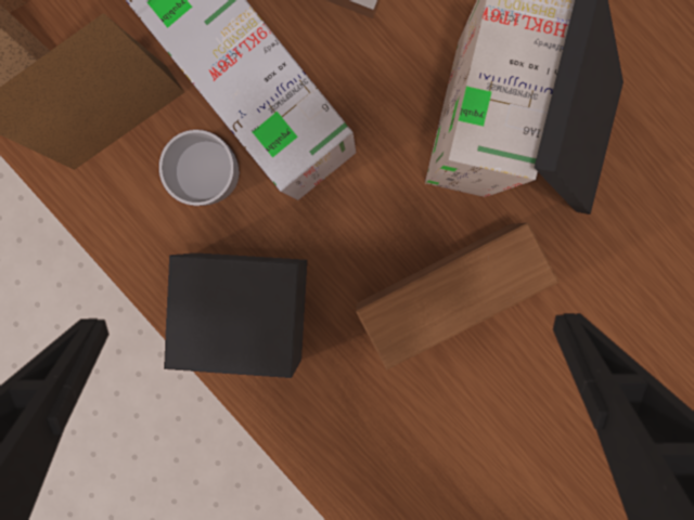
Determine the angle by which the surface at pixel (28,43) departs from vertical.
0 degrees.
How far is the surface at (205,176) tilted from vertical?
90 degrees.
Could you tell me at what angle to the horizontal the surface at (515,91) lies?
0 degrees.
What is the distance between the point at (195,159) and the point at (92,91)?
3 inches.
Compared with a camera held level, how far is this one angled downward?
87 degrees.
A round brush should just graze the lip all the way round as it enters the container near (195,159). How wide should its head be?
2 inches.
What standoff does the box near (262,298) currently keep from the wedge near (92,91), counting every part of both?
4 inches.
